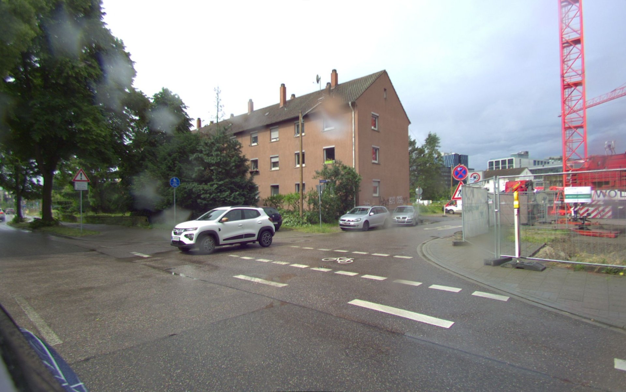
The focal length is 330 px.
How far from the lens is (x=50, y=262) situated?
8.67 m

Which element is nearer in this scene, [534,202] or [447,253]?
[447,253]

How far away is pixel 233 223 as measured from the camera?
11.0 m

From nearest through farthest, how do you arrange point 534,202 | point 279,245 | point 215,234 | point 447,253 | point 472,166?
point 447,253, point 215,234, point 279,245, point 472,166, point 534,202

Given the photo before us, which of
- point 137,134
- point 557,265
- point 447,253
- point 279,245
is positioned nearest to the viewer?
point 557,265

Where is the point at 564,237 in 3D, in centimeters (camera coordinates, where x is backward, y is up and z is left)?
(-1244, -160, -979)

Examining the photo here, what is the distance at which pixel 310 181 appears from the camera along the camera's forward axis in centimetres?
2867

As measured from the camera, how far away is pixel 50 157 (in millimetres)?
24191

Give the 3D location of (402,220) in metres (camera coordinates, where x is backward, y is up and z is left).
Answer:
(-22.76, -1.69, -6.57)

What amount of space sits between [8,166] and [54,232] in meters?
16.8

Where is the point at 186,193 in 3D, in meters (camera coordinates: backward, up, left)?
(-21.34, 0.06, 8.00)

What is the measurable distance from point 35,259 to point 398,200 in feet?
87.6

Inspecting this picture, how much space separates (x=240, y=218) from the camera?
1144cm

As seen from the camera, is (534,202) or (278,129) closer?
(534,202)

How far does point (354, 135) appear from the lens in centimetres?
2556

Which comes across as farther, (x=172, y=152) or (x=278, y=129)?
(x=278, y=129)

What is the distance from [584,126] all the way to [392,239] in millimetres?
35242

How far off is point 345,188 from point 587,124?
28.7 meters

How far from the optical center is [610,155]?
676 inches

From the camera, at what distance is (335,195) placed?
2243cm

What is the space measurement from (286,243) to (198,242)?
3.89 meters

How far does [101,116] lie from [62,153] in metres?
5.95

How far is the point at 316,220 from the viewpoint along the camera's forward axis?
897 inches
